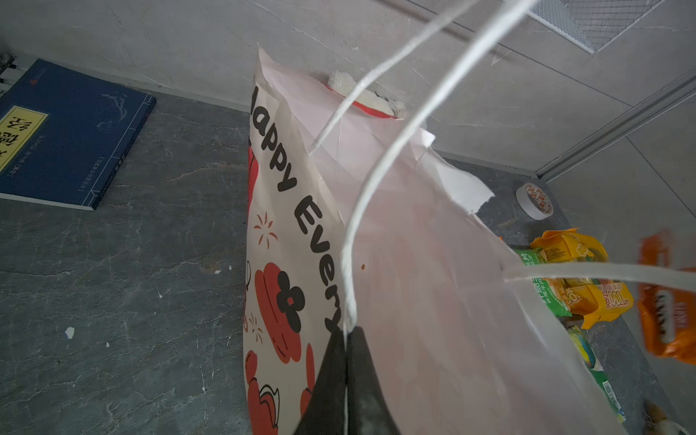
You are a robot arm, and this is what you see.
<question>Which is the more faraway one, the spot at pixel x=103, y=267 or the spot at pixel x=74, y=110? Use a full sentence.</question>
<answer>Checking the spot at pixel x=103, y=267 against the spot at pixel x=74, y=110, the farther from the camera turns out to be the spot at pixel x=74, y=110.</answer>
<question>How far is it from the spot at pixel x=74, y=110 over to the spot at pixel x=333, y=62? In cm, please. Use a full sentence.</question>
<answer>The spot at pixel x=74, y=110 and the spot at pixel x=333, y=62 sit about 36.5 cm from each other.</answer>
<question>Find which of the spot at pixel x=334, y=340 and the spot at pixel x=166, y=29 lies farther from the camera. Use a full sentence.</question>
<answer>As for the spot at pixel x=334, y=340 and the spot at pixel x=166, y=29, the farther away is the spot at pixel x=166, y=29.</answer>
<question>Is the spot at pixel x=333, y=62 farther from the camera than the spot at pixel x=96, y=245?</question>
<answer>Yes</answer>
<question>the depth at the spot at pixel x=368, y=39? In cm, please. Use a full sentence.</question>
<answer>The estimated depth of the spot at pixel x=368, y=39 from the camera is 39.0 cm.</answer>
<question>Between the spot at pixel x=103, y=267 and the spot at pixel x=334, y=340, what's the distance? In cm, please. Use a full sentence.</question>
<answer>As the crow flies, the spot at pixel x=103, y=267 to the spot at pixel x=334, y=340 is 32.0 cm.</answer>
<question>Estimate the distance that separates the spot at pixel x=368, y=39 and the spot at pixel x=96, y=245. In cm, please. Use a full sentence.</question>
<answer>The straight-line distance between the spot at pixel x=368, y=39 and the spot at pixel x=96, y=245 is 44.4 cm.</answer>
